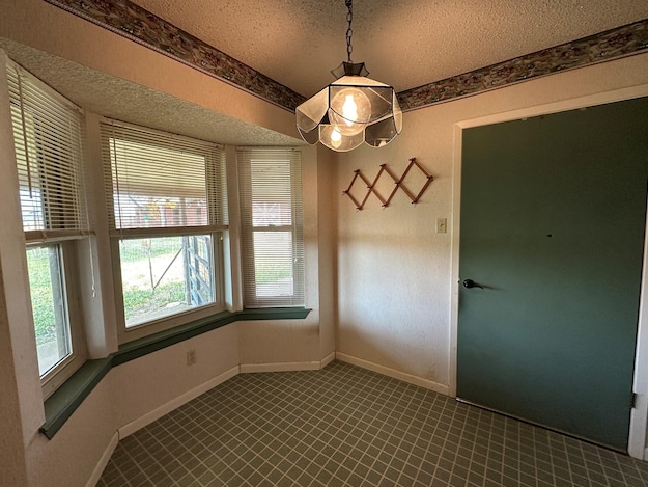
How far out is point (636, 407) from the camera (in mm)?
1486

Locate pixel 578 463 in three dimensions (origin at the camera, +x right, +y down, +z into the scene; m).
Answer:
(1.38, 1.19, 1.47)

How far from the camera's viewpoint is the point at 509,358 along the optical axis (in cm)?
178

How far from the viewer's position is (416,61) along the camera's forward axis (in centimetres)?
166

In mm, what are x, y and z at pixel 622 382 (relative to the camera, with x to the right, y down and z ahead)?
(1656, 772, 1505)

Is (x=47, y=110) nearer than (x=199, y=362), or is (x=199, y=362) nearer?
(x=47, y=110)

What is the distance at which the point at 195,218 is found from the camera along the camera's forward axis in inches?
80.5

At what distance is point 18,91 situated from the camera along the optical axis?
1.04 metres

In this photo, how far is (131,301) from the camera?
1762mm

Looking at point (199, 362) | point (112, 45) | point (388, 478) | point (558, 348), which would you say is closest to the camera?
point (112, 45)

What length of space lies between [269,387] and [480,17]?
106 inches

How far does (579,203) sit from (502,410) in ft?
4.65

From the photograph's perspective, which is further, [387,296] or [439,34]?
[387,296]

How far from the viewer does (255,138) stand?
2.03 meters

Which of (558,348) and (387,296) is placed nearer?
(558,348)

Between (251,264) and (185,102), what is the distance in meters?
1.33

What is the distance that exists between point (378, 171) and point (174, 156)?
1550mm

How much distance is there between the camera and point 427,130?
196 centimetres

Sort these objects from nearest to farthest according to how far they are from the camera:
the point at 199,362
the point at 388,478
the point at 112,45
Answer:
the point at 112,45 < the point at 388,478 < the point at 199,362

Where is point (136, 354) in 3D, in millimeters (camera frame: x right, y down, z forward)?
(-1188, 702, 1682)

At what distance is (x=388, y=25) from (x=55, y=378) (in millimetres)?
2390

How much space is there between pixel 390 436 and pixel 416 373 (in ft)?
2.08

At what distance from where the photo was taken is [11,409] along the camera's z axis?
0.91 meters
